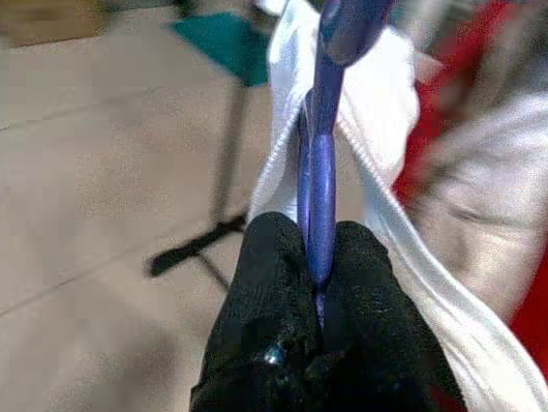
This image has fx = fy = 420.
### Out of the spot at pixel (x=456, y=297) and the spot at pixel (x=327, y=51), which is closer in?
the spot at pixel (x=327, y=51)

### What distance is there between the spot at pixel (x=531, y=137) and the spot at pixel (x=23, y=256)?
1014 mm

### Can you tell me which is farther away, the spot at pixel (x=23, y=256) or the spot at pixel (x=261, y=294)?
the spot at pixel (x=23, y=256)

